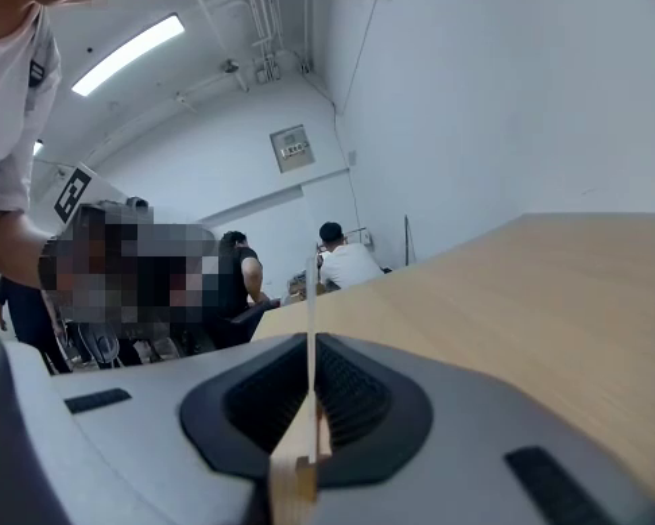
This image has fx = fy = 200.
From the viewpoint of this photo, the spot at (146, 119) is 1.7 m away.
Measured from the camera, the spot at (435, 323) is 0.3 m away.
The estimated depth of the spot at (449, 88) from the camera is 0.6 m.
